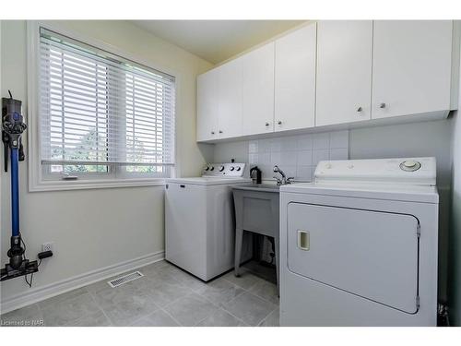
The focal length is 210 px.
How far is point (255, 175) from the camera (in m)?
2.299
